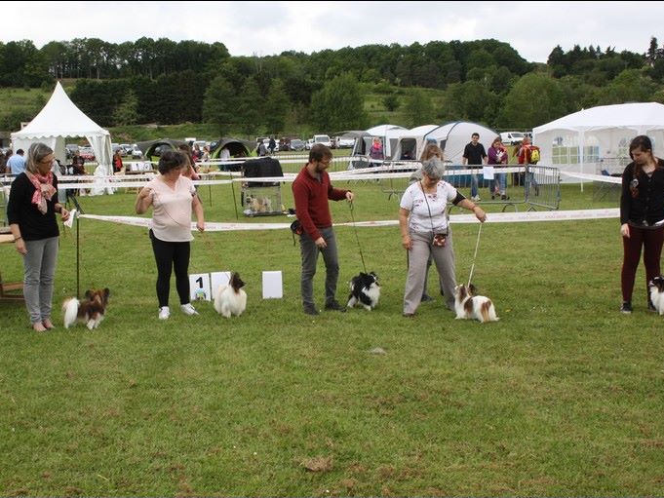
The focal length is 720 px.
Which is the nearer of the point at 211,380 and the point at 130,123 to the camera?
the point at 211,380

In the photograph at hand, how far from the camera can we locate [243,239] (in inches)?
488

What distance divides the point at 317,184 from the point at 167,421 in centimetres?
305

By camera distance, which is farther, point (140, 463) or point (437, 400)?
point (437, 400)

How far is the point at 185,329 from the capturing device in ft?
21.2

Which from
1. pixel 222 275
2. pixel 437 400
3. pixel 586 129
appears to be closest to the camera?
pixel 437 400

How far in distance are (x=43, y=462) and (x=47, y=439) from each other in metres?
0.32

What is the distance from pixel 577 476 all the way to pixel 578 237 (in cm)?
882

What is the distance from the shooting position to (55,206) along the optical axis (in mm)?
6388

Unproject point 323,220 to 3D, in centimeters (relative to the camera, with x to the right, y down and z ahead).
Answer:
(-8, -27, 684)

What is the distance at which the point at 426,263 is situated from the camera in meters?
6.84

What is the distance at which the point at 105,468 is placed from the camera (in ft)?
12.2

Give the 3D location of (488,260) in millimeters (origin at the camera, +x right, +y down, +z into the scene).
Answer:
(2148, 160, 9927)

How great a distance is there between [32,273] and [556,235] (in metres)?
8.68

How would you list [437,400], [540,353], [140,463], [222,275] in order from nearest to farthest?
[140,463] < [437,400] < [540,353] < [222,275]

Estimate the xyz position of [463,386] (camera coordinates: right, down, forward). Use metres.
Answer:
(0.89, 0.92, 4.88)

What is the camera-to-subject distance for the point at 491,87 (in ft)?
18.9

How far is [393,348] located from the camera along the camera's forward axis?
229 inches

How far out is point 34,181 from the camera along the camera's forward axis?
6036 mm

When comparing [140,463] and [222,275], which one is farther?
[222,275]

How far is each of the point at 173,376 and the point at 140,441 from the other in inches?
45.6

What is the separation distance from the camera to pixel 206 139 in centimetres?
3019

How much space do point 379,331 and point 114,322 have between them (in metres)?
2.51
